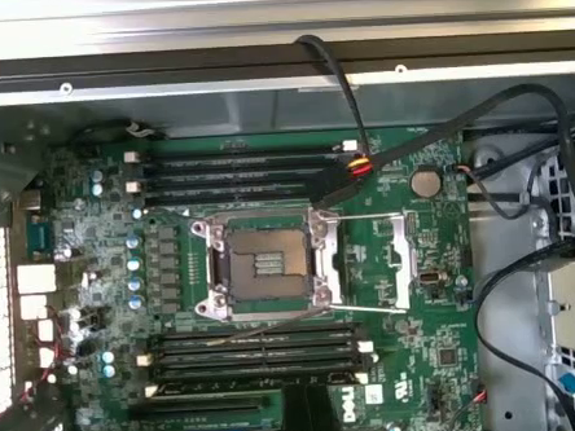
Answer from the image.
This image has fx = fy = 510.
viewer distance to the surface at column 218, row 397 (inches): 13.8
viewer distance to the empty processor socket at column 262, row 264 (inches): 14.1
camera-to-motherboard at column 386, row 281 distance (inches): 14.3
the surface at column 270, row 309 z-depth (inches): 14.1
